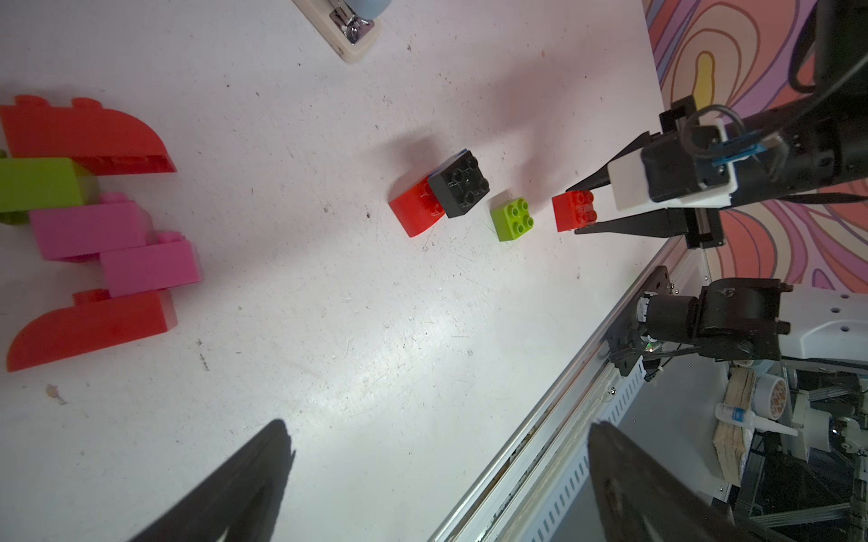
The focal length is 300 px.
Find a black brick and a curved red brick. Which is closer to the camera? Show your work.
Black brick: pixel (460, 190), depth ≈ 21.3 cm
Curved red brick: pixel (413, 214), depth ≈ 23.5 cm
Compare the depths: 21.3 < 23.5
Closer to the camera: black brick
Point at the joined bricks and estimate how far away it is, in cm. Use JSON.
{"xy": [95, 235], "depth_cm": 12.9}
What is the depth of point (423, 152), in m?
0.258
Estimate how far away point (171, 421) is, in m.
0.164
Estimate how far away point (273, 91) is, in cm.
19.6
